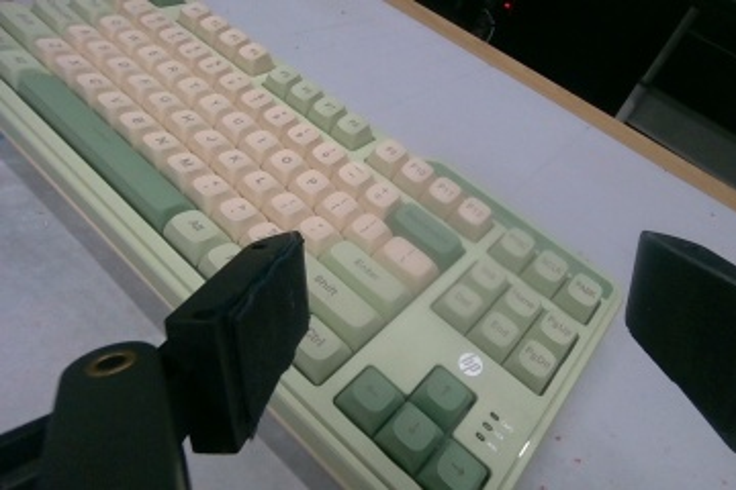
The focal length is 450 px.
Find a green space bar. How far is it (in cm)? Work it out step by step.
Location: (97, 143)
Edge pixels: (88, 162), (116, 132)
Size in pixels = sqrt((116 - 88)**2 + (162 - 132)**2) = 41 px
Physical size ~ 1.8 cm
Depth = focal length * physical size / size in pixels = 450 * 1.8 / 41 = 19.8 cm
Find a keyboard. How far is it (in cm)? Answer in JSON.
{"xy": [191, 139], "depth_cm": 21.5}
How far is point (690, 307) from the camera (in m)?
0.080
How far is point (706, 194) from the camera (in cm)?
39.3
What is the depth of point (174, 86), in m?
0.240
